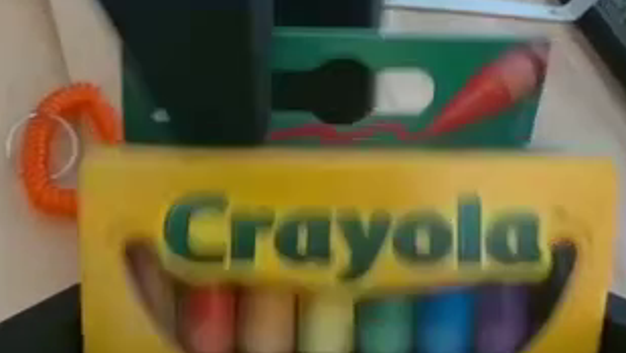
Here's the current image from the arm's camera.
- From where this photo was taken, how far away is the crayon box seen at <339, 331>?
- about 0.082 metres
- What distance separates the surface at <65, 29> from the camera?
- about 0.278 metres
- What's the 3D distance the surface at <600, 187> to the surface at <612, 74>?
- about 0.443 metres
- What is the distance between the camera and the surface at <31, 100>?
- about 0.250 metres
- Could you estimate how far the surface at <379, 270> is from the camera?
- about 0.083 metres
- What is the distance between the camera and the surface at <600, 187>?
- about 0.085 metres
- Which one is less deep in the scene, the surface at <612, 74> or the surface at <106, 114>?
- the surface at <106, 114>
